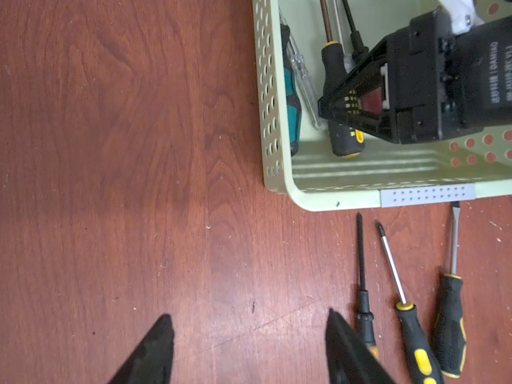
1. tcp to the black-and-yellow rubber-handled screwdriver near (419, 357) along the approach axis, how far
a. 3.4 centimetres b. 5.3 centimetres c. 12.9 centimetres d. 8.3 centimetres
d.
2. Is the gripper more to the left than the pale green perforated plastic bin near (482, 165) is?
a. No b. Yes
b.
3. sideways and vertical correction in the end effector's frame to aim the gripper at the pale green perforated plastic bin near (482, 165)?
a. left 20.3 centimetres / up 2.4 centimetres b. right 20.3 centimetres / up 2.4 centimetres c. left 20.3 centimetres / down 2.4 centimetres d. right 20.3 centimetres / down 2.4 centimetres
d.
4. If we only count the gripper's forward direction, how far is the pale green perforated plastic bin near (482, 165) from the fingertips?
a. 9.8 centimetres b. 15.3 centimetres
b.
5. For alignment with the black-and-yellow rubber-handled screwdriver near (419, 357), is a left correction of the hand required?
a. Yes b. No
b.
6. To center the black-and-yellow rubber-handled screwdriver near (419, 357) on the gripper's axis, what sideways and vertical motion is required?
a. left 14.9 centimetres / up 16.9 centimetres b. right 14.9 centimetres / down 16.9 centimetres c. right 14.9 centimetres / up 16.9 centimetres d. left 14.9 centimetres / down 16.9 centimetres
b.
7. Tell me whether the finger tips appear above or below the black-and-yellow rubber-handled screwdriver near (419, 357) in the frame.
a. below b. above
b.
